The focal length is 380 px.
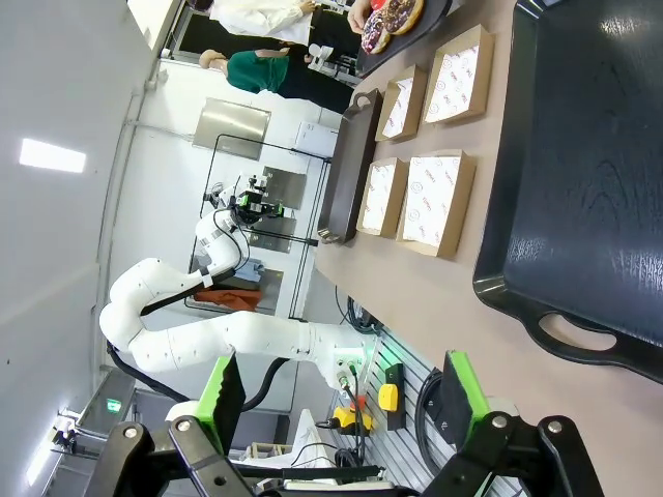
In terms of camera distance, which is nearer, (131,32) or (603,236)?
(603,236)

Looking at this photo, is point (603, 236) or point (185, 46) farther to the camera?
point (185, 46)

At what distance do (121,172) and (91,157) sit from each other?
2.748 ft

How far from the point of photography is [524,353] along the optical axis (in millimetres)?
323

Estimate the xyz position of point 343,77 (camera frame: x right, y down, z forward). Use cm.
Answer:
(5.7, -149.3, 288.7)

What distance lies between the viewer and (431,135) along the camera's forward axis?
58.8cm

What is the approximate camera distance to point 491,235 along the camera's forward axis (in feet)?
1.245

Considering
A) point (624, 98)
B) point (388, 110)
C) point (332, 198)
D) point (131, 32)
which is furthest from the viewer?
point (131, 32)

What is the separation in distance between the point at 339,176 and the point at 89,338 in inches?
142.55

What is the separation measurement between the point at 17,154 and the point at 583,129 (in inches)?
103.48

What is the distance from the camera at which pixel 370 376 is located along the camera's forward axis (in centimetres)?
94.0

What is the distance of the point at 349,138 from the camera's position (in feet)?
3.319

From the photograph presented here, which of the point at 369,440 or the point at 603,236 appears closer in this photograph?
the point at 603,236

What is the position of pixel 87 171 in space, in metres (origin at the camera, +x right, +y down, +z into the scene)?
(-2.172, -0.746, 2.727)

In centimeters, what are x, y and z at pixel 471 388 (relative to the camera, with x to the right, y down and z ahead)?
(4.1, 4.0, 10.5)

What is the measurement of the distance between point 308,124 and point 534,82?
3.969 metres

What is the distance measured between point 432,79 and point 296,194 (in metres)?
3.696

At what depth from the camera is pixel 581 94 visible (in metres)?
0.289

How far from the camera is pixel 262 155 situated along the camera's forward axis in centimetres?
403.3

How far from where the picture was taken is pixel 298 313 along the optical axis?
438.1cm

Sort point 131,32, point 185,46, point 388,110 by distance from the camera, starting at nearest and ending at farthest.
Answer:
point 388,110, point 131,32, point 185,46

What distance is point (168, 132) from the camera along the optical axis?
3.735 metres
